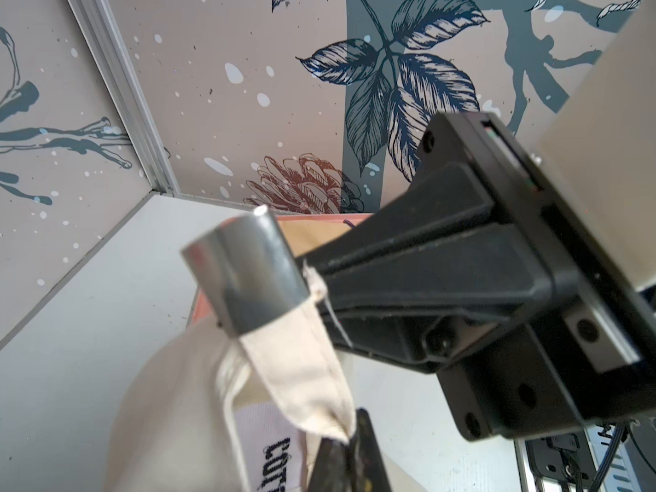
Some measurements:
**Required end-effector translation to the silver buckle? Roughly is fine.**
Left by 2 cm, up by 5 cm, back by 0 cm.

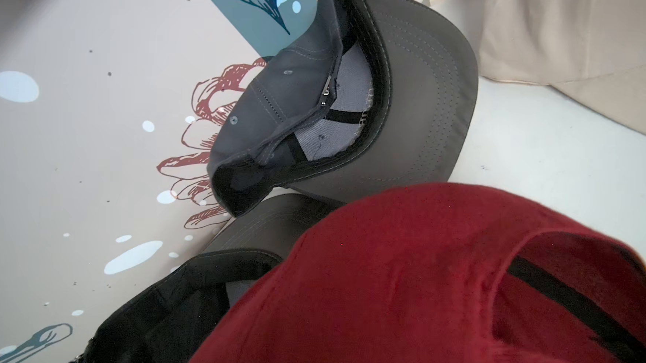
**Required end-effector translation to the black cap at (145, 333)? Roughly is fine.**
Left by 19 cm, down by 13 cm, forward by 9 cm.

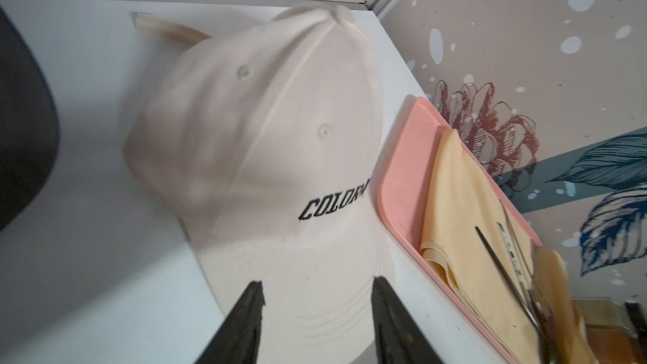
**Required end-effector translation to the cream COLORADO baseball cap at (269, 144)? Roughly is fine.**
Left by 2 cm, up by 3 cm, forward by 5 cm.

